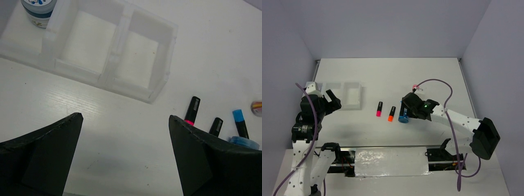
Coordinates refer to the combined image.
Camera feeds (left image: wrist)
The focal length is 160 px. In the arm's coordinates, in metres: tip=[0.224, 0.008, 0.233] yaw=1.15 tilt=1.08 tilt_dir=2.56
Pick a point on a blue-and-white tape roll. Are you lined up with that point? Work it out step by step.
Blue-and-white tape roll: pixel (39, 9)
Where the gripper would land if lowered vertically: (99, 123)
Gap right in the picture ≈ -0.127 m
Gap up in the picture ≈ 0.203 m
Picture right, in the arm's axes = (cos(yaw), sin(yaw)) = (cos(1.15), sin(1.15)) = (0.408, 0.913)
Picture up, in the arm's axes = (-sin(yaw), cos(yaw)) = (-0.913, 0.408)
Move = gap right * picture right + gap up * picture up = -0.127 * (0.408, 0.913) + 0.203 * (-0.913, 0.408) = (-0.237, -0.033) m
Target = tip + move = (0.224, 0.008) + (-0.237, -0.033) = (-0.013, -0.025) m
Length of the move = sqrt((-0.237)^2 + (-0.033)^2) = 0.239 m
Lined up (within 0.02 m)? 0.239 >= 0.02, so no
